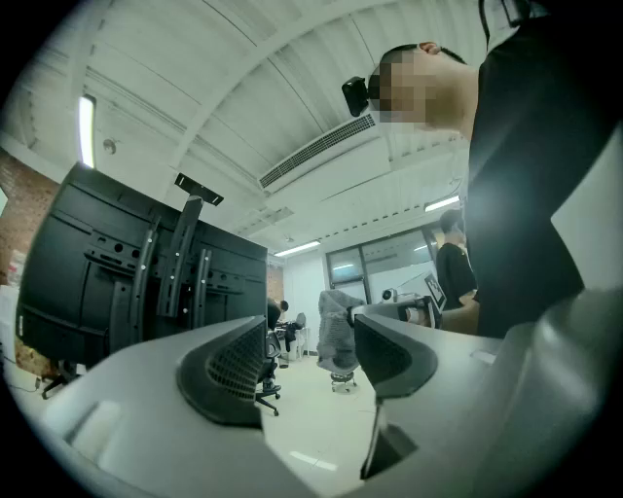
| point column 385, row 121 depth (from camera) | 3.8 ft. |
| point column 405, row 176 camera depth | 6.5 ft. |
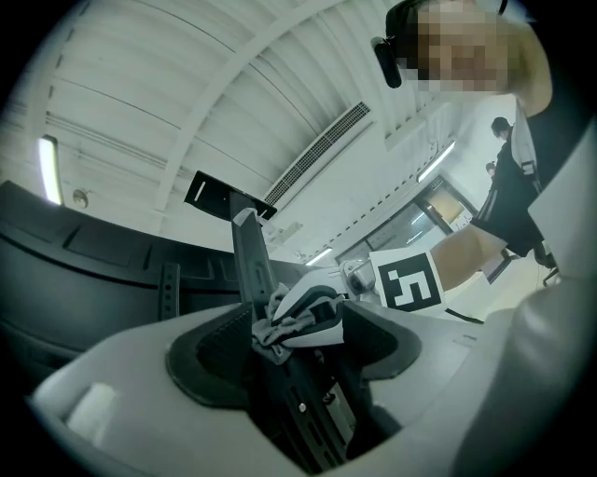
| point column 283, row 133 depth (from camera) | 3.9 ft. |
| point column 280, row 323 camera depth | 0.5 ft. |
